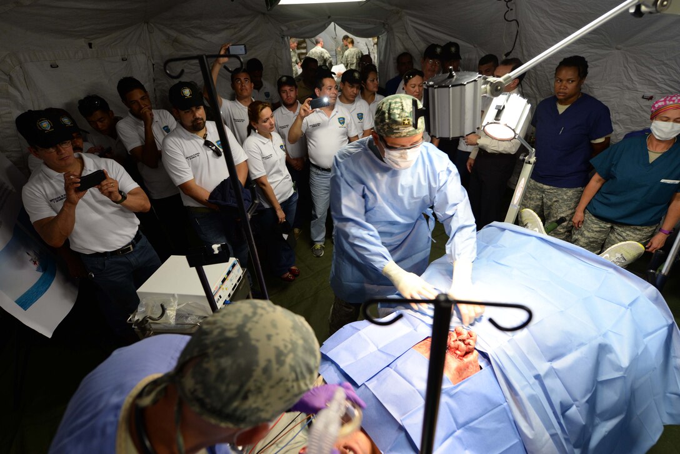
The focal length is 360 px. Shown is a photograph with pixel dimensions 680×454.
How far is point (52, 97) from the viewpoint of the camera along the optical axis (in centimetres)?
384

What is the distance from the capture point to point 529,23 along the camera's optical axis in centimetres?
422

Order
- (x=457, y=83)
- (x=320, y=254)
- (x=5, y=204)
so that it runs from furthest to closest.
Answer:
(x=320, y=254) > (x=5, y=204) > (x=457, y=83)

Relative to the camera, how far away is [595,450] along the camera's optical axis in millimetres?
1648

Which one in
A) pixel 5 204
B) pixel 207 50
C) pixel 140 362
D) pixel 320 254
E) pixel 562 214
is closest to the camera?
pixel 140 362

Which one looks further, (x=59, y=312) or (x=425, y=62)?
(x=425, y=62)

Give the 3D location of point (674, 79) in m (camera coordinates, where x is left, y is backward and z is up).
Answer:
(-3.20, -3.45, 1.41)

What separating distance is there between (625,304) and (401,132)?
1428 millimetres

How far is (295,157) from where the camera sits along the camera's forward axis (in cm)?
437

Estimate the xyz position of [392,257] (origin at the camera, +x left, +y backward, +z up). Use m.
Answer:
(-0.36, -2.49, -0.21)

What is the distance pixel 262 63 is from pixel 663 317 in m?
5.62

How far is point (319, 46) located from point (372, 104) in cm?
550

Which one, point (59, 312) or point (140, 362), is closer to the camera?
point (140, 362)

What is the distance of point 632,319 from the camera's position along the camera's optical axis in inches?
69.6

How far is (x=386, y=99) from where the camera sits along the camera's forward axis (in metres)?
1.97

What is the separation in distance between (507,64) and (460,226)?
2.86 meters

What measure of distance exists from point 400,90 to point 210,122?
9.35 feet

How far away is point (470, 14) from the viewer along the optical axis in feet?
16.7

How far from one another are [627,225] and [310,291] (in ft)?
9.42

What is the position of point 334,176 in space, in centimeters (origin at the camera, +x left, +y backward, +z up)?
(3, -221, 31)

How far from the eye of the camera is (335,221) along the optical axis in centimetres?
225

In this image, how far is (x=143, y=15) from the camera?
430 centimetres

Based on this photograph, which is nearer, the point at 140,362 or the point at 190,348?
the point at 190,348
